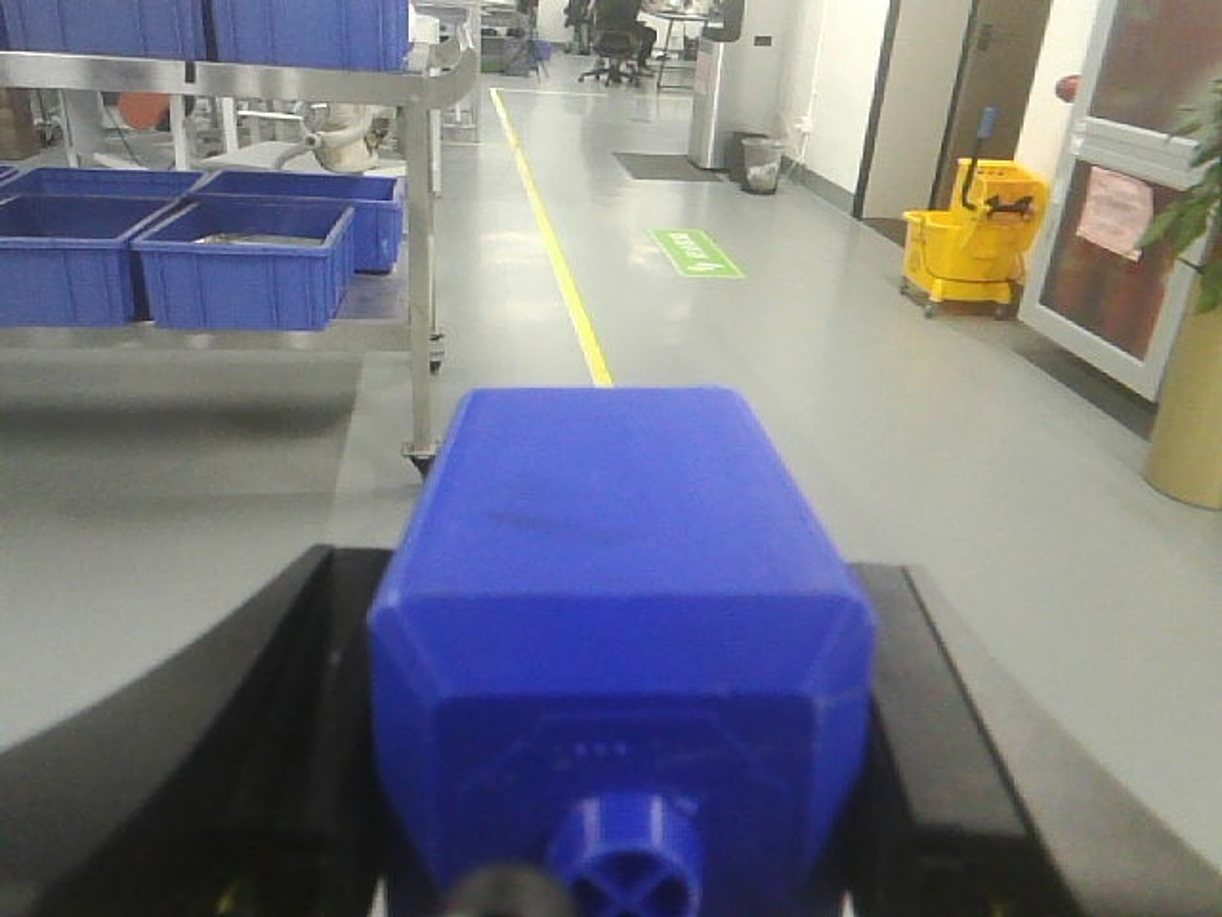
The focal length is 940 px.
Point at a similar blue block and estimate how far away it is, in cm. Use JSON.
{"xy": [611, 535], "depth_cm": 9.0}
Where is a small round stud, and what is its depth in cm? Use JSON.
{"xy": [627, 860], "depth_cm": 7.4}
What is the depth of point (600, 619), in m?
0.08
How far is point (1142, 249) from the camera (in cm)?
258.0
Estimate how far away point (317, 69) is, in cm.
168.0
